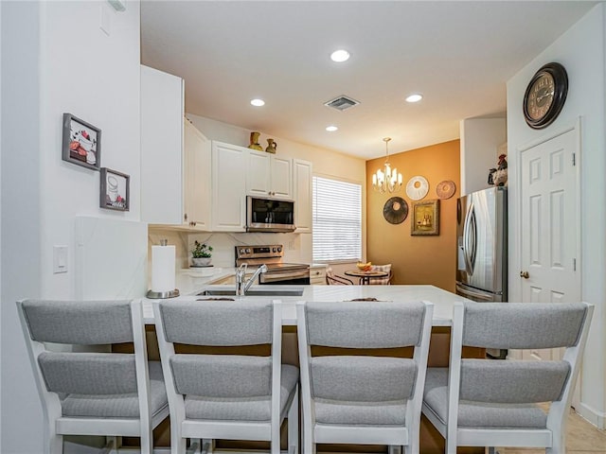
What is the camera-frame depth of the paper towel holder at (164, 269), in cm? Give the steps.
Edge pixels: (164, 240), (163, 298)
Real size across the view ≈ 35.6 cm
Apparent size = √((164 − 163)² + (298 − 240)²) = 58 px
Focal length ≈ 330 px
Distance = focal length × real size ÷ apparent size = 330 × 35.6 ÷ 58 = 202.6 cm
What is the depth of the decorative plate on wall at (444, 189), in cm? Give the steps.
Edge pixels: (435, 190), (456, 190)
Real size across the view ≈ 31.7 cm
Apparent size = 456 − 435 = 21 px
Distance = focal length × real size ÷ apparent size = 330 × 31.7 ÷ 21 = 498.1 cm
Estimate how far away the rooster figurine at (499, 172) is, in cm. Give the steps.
Edge pixels: (500, 154), (500, 186)
Real size across the view ≈ 32.3 cm
Apparent size = 186 − 154 = 32 px
Distance = focal length × real size ÷ apparent size = 330 × 32.3 ÷ 32 = 333.1 cm
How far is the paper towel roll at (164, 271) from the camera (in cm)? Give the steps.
Edge pixels: (163, 245), (163, 292)
Real size across the view ≈ 28.9 cm
Apparent size = 292 − 245 = 47 px
Distance = focal length × real size ÷ apparent size = 330 × 28.9 ÷ 47 = 202.9 cm
